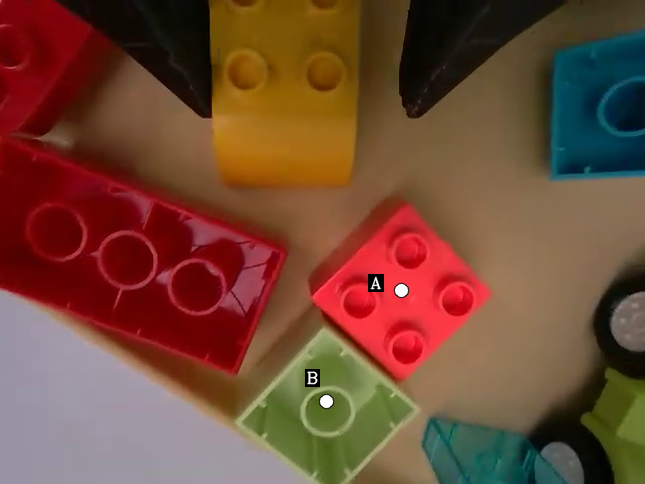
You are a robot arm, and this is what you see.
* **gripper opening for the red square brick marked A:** 3.4 centimeters
